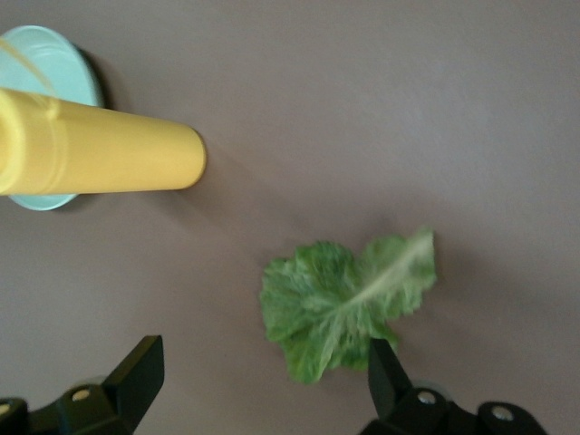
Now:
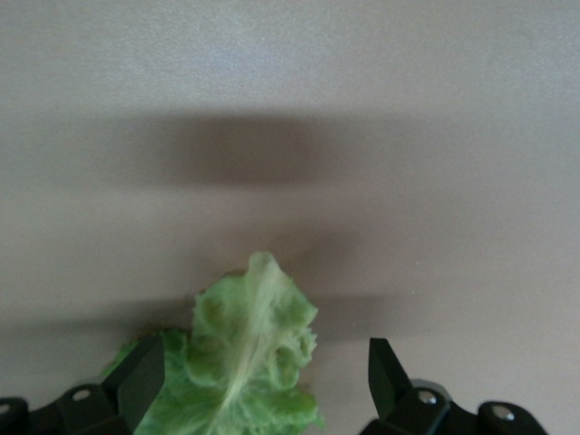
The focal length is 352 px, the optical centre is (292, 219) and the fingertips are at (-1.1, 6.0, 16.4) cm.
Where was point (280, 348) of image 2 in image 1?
[400, 290]
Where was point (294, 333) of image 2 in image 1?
[413, 286]
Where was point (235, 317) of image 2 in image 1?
[388, 257]
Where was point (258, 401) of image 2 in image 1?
[368, 315]
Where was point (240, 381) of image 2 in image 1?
[368, 293]
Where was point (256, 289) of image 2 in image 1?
[411, 244]
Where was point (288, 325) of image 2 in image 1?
[415, 277]
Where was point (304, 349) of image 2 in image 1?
[411, 303]
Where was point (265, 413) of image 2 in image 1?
[367, 324]
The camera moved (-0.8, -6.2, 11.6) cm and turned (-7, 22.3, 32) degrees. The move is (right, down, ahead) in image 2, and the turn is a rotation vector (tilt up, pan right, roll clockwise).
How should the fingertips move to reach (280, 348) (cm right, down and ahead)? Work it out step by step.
In image 1: (400, 290)
Lens distortion: small
Without the rotation = (400, 290) rotated by (7, -22.3, -32) degrees = (274, 218)
Shift in y = 218 - 348 = -130 px
Pixels from centre = 218 - 219 = -1 px
Depth = (focal length × move down - pixels from centre × move ahead) / shift = (352 × (-6.2) - (-1) × 11.6) / (-130) = (-2182.4 - (-11.6)) / (-130) = -2170.8 / (-130) = 16.7 cm
Right of the camera = (x - centre x) × depth / focal length = (280 - 292) × 16.7 / 352 = -0.6 cm
Down from the camera = (y - centre y) × depth / focal length = (348 - 219) × 16.7 / 352 = 6.1 cm
From the fingertips = (right, down, depth) - fingertips = (-0.6, 6.1, 16.7) - (-1.1, 6.0, 16.4) = (0.5, 0.1, 0.3) cm
Is that point where the fingertips would close? yes
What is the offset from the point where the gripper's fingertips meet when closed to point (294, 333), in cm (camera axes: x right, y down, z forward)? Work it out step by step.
In image 1: (413, 286)
Lens distortion: small
Without the rotation = (413, 286) rotated by (7, -22.3, -32) degrees = (282, 208)
Shift in y = 208 - 333 = -125 px
Pixels from centre = 208 - 219 = -11 px
Depth = (focal length × move down - pixels from centre × move ahead) / shift = (352 × (-6.2) - (-11) × 11.6) / (-125) = (-2182.4 - (-127.6)) / (-125) = -2054.8 / (-125) = 16.4 cm
Right of the camera = (x - centre x) × depth / focal length = (294 - 292) × 16.4 / 352 = 0.1 cm
Down from the camera = (y - centre y) × depth / focal length = (333 - 219) × 16.4 / 352 = 5.3 cm
From the fingertips = (right, down, depth) - fingertips = (0.1, 5.3, 16.4) - (-1.1, 6.0, 16.4) = (1.2, -0.7, 0.0) cm
Is that point where the fingertips would close? yes
